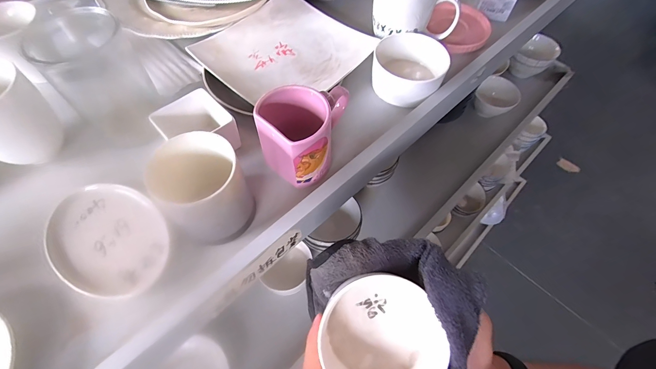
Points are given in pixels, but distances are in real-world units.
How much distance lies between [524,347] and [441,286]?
1853 millimetres

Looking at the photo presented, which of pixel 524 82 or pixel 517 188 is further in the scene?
pixel 517 188

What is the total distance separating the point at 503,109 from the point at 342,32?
0.51 metres

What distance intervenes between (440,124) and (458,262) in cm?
90.4

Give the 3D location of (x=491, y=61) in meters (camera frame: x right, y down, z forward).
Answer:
(0.256, -0.192, 0.490)

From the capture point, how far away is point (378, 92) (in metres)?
0.46

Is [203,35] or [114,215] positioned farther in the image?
[203,35]

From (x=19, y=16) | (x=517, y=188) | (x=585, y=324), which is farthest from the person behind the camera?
(x=517, y=188)

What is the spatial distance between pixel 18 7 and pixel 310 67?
0.39m

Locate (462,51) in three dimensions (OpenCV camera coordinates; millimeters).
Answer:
(215, -212, 501)

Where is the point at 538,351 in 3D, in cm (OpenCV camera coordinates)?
(109.0, 86.3, 162.5)

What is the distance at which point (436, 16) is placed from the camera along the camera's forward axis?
0.53m

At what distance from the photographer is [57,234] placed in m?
0.33

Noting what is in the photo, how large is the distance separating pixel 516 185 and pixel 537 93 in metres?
0.90

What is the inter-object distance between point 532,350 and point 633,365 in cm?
164.2

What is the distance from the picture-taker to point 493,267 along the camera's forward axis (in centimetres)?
162.7

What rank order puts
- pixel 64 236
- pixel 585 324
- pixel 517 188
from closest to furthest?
pixel 64 236 → pixel 585 324 → pixel 517 188

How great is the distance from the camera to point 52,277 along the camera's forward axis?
300 mm

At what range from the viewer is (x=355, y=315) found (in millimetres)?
286

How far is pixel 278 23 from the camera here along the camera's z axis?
49.9 centimetres

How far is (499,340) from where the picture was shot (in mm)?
1688

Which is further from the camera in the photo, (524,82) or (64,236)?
(524,82)

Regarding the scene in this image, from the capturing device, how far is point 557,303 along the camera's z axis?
4.914 ft
